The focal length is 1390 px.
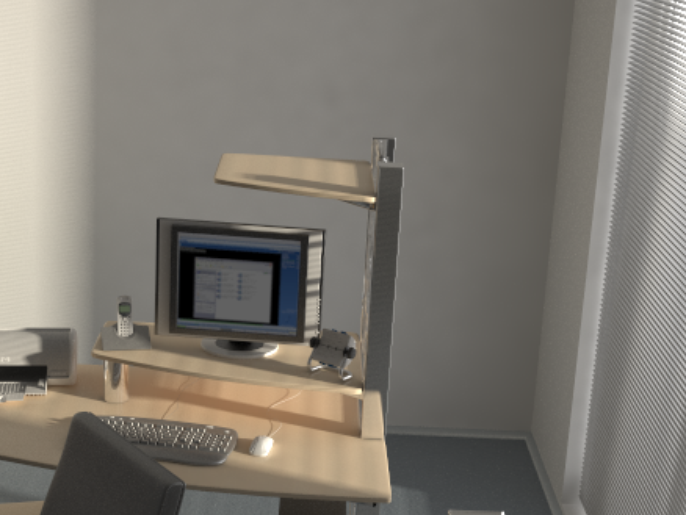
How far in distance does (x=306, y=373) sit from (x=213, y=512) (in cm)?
128

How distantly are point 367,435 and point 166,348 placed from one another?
711 millimetres

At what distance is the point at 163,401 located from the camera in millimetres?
4371

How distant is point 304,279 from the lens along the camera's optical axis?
14.0ft

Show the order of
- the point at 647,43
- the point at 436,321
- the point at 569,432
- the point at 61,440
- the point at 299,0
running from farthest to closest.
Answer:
the point at 436,321
the point at 299,0
the point at 569,432
the point at 647,43
the point at 61,440

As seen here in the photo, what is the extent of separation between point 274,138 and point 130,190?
0.65m

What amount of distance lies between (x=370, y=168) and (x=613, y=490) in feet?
4.75

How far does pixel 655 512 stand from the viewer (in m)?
4.25

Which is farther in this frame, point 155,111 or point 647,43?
point 155,111

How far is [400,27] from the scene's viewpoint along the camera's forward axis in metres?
5.71

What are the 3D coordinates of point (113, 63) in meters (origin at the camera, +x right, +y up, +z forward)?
(-0.94, 0.79, 5.73)

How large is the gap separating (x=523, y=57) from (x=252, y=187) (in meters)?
2.07

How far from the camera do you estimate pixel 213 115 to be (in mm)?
5794

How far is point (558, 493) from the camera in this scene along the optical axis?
18.0 feet

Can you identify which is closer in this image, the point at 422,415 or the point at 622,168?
the point at 622,168

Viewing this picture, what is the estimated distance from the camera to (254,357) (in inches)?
171

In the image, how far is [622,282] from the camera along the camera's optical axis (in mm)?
4858

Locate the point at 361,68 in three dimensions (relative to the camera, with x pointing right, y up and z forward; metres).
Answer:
(0.08, 0.78, 5.75)

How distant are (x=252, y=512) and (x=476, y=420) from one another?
130cm

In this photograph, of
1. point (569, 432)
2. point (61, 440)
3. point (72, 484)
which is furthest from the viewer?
point (569, 432)

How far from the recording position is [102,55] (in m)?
5.72

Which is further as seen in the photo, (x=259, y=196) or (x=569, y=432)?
(x=259, y=196)

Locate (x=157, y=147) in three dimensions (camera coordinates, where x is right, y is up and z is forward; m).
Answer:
(-0.77, 0.46, 5.83)
